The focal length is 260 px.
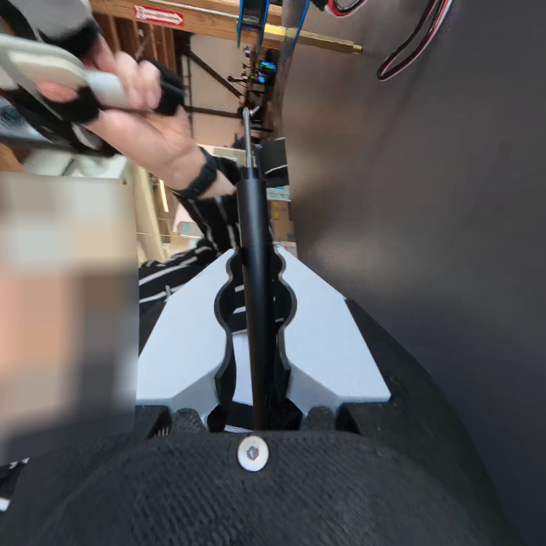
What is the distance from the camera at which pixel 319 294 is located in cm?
9.8

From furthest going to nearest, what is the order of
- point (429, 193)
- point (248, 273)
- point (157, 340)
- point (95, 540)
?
point (248, 273), point (429, 193), point (157, 340), point (95, 540)

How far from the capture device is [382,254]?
12.5 cm

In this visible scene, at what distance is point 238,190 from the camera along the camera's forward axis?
0.136 m

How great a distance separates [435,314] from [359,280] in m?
0.052

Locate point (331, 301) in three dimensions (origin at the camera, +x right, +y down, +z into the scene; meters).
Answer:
(0.021, 0.010, 0.096)

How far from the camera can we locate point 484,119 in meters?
0.081

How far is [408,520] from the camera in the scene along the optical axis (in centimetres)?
4.4

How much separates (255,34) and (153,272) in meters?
3.452

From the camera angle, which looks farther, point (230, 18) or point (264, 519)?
point (230, 18)

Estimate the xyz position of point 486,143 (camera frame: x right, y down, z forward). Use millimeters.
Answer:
(62, -38, 80)

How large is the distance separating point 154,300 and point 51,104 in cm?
22.1

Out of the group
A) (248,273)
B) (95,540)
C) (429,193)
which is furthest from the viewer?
(248,273)

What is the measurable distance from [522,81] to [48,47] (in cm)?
25.2

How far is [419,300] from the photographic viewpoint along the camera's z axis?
0.328 ft

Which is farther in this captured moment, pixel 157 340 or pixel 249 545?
pixel 157 340

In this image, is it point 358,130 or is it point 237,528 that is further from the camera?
point 358,130

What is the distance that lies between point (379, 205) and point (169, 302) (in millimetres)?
106

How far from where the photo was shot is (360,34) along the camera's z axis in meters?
0.163

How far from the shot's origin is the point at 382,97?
0.134 metres

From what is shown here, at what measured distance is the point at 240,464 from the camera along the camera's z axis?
4.9 cm

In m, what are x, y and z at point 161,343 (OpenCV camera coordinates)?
(-0.034, 0.021, 0.076)

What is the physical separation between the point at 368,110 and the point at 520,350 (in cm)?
13.4
